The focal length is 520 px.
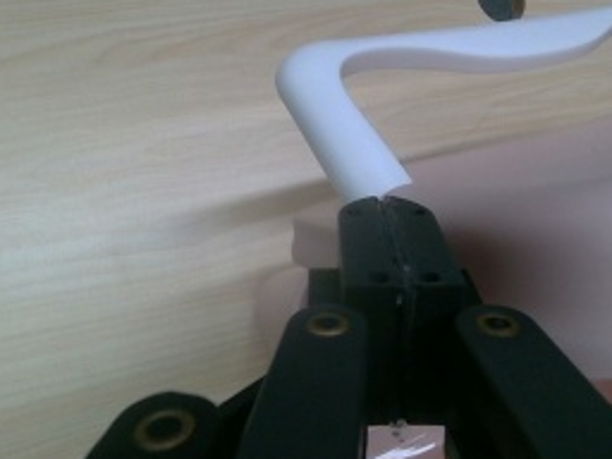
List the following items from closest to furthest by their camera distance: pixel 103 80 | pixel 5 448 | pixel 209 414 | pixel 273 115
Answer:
pixel 209 414 < pixel 5 448 < pixel 103 80 < pixel 273 115

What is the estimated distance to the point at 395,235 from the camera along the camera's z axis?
0.10 meters

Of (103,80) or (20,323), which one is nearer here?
(20,323)

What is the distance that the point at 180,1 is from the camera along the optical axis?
1.131ft

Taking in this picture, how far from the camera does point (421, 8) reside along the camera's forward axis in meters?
0.40

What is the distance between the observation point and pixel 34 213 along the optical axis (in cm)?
30.8

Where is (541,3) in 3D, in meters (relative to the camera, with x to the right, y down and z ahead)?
(0.206, -0.197, 0.434)

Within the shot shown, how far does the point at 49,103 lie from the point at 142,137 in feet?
0.18

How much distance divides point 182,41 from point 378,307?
31.0 cm

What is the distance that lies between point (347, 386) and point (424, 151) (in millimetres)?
345

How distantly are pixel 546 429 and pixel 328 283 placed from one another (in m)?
0.04

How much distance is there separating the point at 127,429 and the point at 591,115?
0.48m

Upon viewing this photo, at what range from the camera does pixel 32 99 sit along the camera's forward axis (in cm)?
31.3

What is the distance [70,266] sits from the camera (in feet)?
1.02

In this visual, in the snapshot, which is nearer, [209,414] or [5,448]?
[209,414]

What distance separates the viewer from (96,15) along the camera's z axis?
328 mm

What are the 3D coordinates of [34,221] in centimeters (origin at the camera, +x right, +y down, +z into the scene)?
(-15.7, -0.5, 30.7)

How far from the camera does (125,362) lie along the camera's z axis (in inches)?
12.37

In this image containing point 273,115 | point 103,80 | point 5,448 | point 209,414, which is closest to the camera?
point 209,414

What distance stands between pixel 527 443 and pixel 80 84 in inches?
13.06

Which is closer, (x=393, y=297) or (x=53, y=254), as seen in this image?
(x=393, y=297)

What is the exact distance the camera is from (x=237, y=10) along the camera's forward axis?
0.35 m

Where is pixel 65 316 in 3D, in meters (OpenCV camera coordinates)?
(-0.138, 0.050, 0.307)
